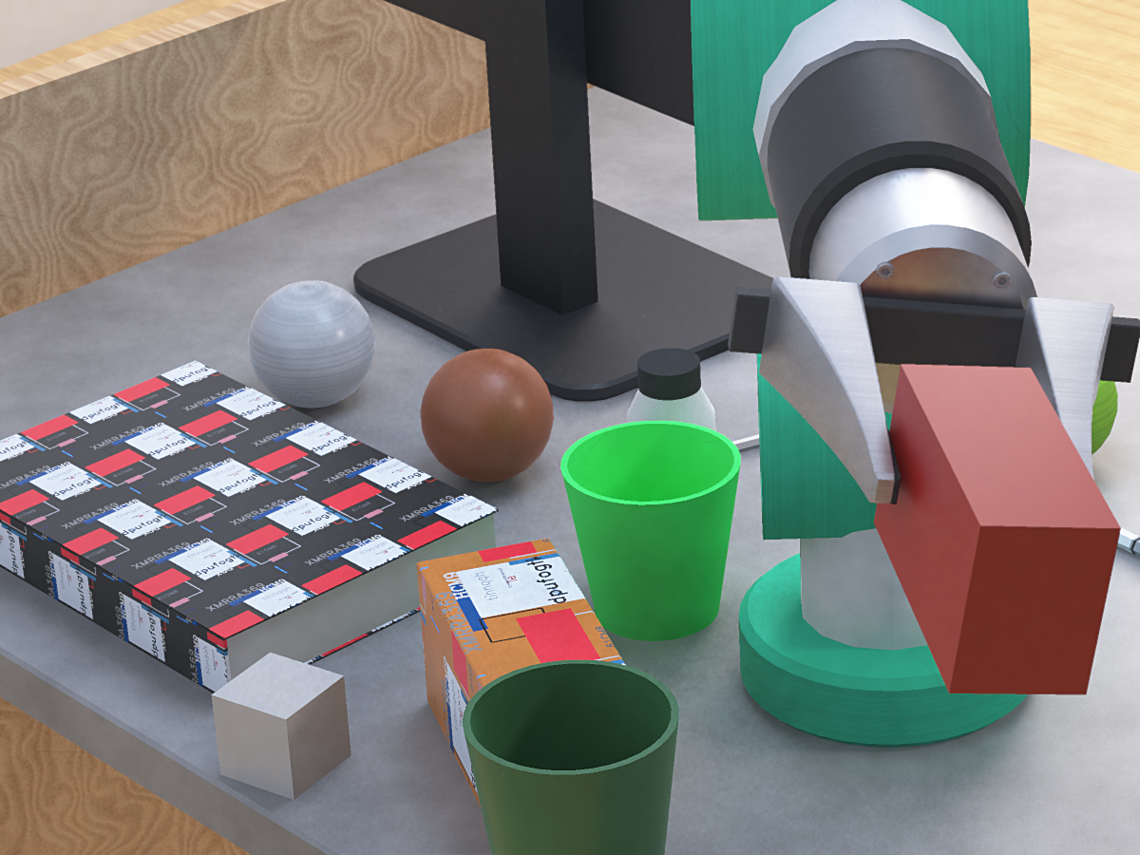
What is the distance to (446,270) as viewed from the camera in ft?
6.401

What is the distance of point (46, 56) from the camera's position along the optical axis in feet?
15.380

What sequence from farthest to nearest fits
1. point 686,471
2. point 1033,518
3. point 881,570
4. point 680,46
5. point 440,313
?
point 440,313 > point 680,46 > point 686,471 > point 881,570 > point 1033,518

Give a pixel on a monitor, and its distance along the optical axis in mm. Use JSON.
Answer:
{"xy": [545, 206], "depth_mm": 1869}

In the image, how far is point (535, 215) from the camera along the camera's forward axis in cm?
187.9

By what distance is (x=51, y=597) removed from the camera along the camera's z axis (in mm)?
1660

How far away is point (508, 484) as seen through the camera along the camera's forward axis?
174.0cm

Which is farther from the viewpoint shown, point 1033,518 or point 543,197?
point 543,197

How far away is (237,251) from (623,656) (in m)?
0.524

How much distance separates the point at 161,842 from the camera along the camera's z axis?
2.211 m

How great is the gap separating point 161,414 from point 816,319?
833 millimetres

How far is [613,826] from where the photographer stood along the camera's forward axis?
1.330 m

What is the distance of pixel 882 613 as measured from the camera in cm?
150.3

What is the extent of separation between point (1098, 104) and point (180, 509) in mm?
2855

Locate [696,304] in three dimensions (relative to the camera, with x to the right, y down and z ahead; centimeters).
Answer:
(6.9, -6.7, 189.4)

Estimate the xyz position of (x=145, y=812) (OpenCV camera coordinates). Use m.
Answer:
(-0.268, 0.244, 2.193)

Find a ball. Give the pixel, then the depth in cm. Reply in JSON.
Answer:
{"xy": [311, 344], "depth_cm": 178.6}

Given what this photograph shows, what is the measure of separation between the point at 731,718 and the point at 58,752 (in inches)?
28.01

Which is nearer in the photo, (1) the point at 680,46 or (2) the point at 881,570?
(2) the point at 881,570
